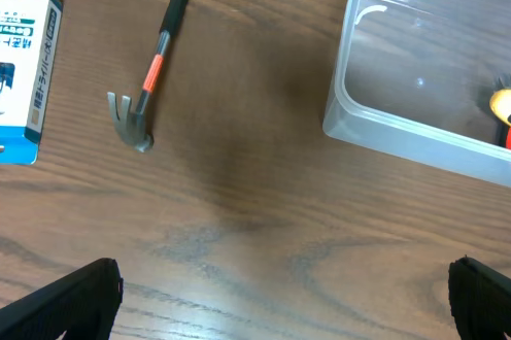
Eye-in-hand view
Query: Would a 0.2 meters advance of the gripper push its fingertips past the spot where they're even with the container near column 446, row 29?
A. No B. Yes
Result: A
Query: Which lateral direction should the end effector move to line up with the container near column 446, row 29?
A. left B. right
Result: B
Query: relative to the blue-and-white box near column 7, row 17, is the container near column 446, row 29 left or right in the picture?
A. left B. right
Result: B
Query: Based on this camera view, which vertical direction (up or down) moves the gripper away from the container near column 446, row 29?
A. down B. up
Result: A
